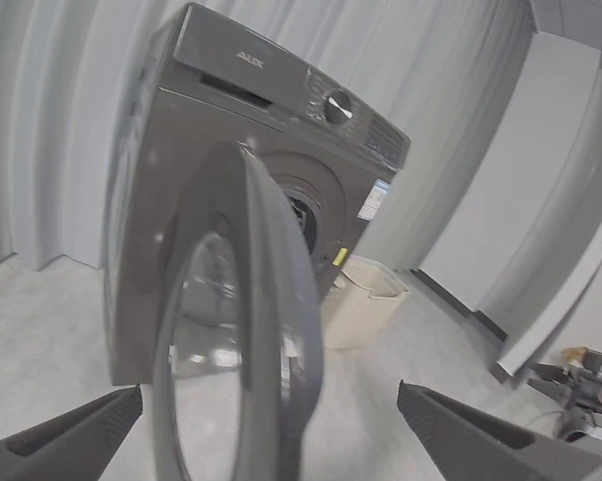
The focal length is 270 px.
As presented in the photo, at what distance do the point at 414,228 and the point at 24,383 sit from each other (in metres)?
2.443

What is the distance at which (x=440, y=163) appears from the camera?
1.897 meters

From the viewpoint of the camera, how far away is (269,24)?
0.757 meters

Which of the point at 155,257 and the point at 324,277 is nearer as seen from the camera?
the point at 155,257

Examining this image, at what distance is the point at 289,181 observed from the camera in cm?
52.1

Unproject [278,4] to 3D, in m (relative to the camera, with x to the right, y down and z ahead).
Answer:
(-0.049, -0.782, 0.731)

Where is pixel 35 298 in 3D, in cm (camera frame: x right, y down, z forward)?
(-84.7, 18.3, 61.2)

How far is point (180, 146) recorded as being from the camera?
360mm

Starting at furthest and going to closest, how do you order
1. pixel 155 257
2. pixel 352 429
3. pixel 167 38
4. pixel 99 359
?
pixel 352 429 > pixel 99 359 > pixel 155 257 > pixel 167 38

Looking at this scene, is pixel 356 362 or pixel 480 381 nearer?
pixel 356 362

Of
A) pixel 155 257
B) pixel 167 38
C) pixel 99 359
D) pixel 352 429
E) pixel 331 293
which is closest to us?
pixel 167 38

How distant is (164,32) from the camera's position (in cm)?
34.1

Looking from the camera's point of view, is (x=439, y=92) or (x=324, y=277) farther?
(x=439, y=92)

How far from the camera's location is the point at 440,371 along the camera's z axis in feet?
4.474

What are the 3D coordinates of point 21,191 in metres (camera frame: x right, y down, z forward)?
(-0.838, -0.163, 0.557)

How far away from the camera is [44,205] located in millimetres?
626

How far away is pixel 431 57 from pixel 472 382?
188.1 cm

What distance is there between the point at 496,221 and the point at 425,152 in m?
1.181

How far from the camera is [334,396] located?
899mm

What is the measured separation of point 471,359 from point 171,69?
2208mm

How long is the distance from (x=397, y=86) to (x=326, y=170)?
1065 millimetres

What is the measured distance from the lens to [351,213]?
67.4 centimetres

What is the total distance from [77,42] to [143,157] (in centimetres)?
58.7
